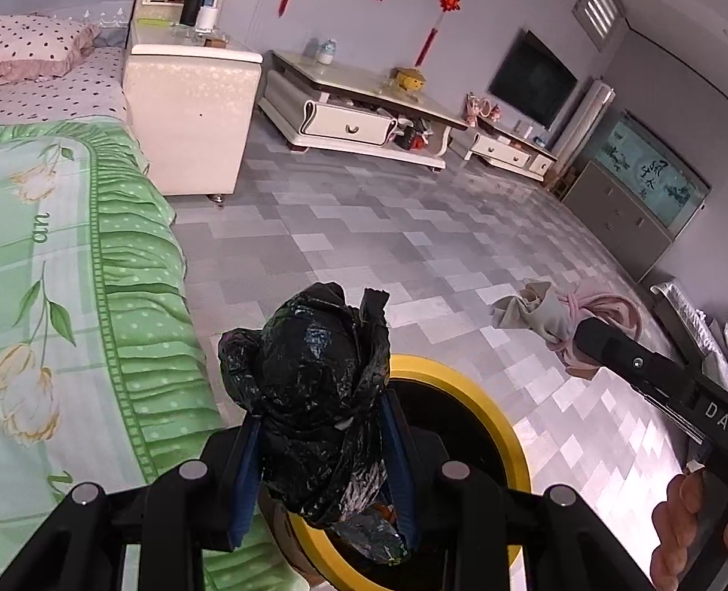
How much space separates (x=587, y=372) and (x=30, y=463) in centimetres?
40.4

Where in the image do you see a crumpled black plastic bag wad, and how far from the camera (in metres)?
(312, 392), 0.099 metres

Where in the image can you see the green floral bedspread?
(25, 254)

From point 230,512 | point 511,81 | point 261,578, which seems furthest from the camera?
point 511,81

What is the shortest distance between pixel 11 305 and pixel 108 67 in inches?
46.56

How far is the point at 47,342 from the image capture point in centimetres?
25.4

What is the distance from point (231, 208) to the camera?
136.5 centimetres

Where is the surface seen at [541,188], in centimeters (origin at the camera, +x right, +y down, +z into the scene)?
(234.1, -139.7, 428.5)

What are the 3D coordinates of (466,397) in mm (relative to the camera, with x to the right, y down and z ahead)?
(122, 118, 410)

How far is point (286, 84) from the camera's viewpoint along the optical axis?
1879 millimetres

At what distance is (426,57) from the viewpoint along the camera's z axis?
2.55 metres

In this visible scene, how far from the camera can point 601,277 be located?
9.670ft

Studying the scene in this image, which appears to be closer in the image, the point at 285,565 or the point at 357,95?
the point at 285,565

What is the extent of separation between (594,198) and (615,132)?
3.412 ft

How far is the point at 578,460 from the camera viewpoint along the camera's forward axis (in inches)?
46.88

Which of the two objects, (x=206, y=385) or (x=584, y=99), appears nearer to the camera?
(x=206, y=385)

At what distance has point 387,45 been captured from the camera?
7.627 ft

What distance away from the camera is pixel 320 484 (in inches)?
3.92

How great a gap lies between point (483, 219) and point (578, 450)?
5.382 ft
